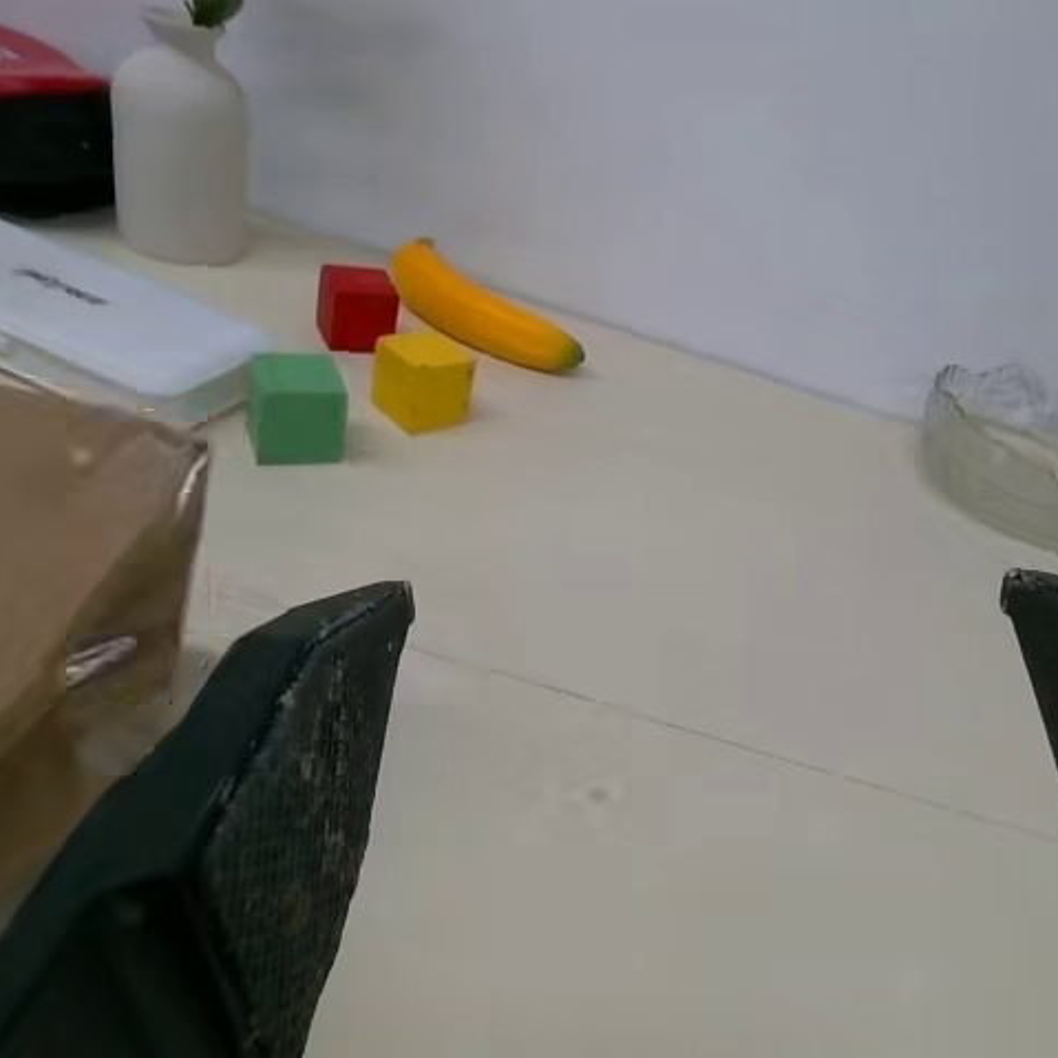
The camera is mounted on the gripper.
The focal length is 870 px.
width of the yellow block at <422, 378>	5.4 centimeters
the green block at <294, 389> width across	4.5 centimeters
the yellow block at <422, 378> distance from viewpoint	47.0 centimeters
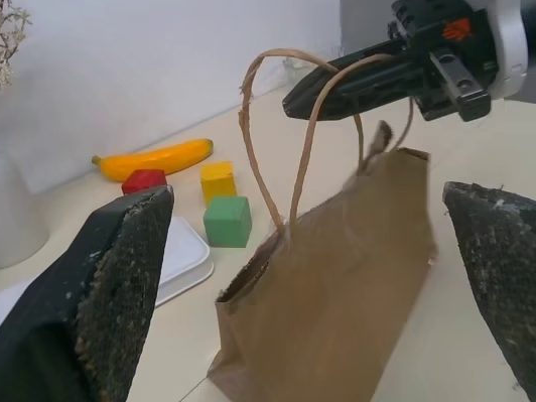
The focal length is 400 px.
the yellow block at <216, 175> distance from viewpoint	49.1 centimeters
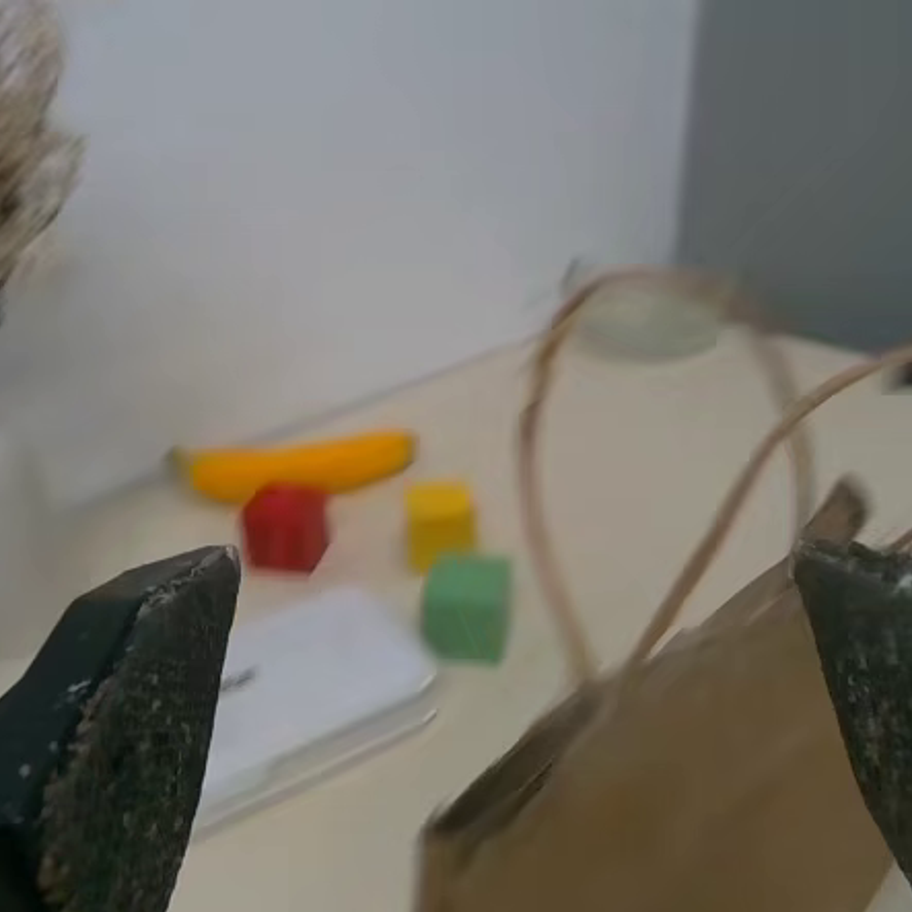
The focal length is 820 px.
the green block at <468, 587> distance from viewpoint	41.3 centimeters
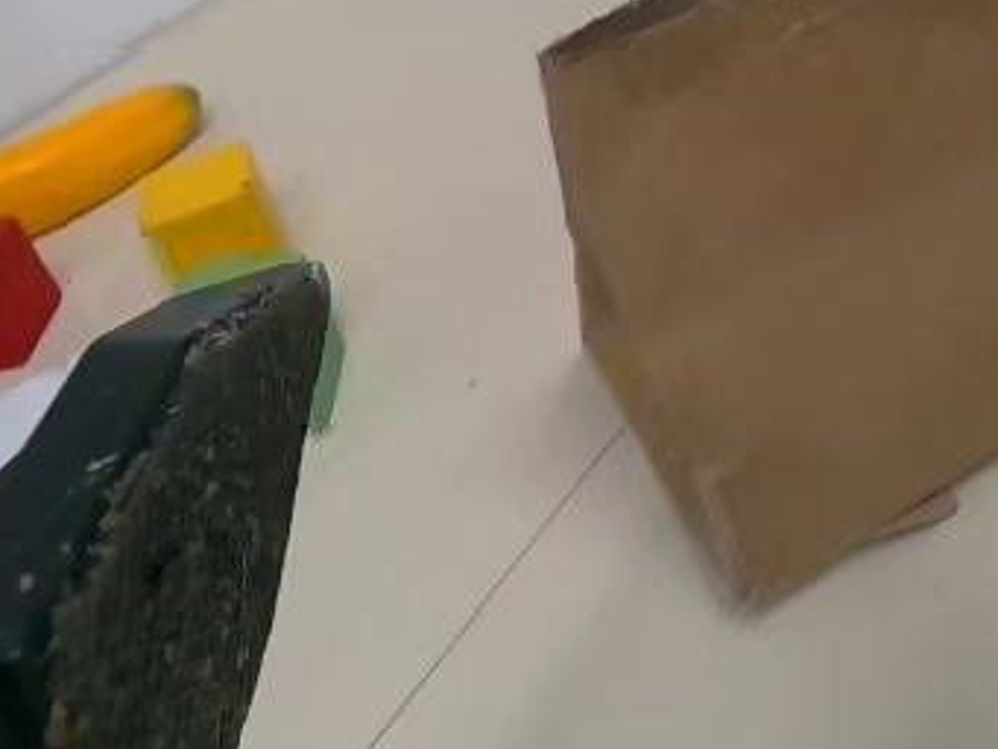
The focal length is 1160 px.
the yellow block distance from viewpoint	40.2 centimeters
